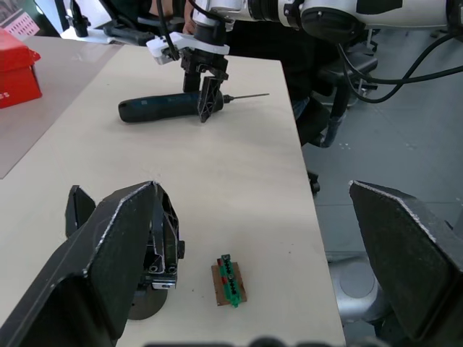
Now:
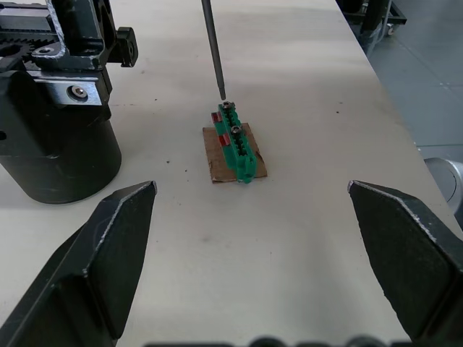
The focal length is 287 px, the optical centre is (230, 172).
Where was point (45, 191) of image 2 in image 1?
[133, 315]
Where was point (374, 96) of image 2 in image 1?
[313, 239]
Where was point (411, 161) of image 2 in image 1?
[326, 291]
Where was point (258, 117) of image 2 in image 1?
[243, 256]
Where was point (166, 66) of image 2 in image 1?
[187, 210]
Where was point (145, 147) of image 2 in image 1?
[179, 279]
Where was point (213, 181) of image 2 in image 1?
[218, 304]
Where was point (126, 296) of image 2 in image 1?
on the gripper
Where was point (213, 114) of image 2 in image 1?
[217, 260]
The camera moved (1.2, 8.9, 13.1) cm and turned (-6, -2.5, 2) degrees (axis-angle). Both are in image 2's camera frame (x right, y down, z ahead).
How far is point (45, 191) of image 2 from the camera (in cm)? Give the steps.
Match in image 1: (133, 315)
Lens distortion: small
Without the rotation = (133, 315) rotated by (6, 2.5, -2) degrees = (155, 281)
Shift in x = 155 - 45 = 110 px
Pixels from centre = 155 - 230 = -75 px
Depth = (focal length * move right - pixels from centre * move ahead) / shift = (287 * 1.2 - (-75) * 13.1) / 110 = (344.4 - (-982.5)) / 110 = 1326.9 / 110 = 12.1 cm
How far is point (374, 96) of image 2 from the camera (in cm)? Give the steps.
Match in image 1: (313, 239)
Lens distortion: small
Without the rotation = (313, 239) rotated by (6, 2.5, -2) degrees = (327, 206)
Shift in y = 206 - 96 = 110 px
Pixels from centre = 206 - 172 = 34 px
Depth = (focal length * move down - pixels from centre * move ahead) / shift = (287 * 8.9 - 34 * 13.1) / 110 = (2554.3 - 445.4) / 110 = 2108.9 / 110 = 19.2 cm
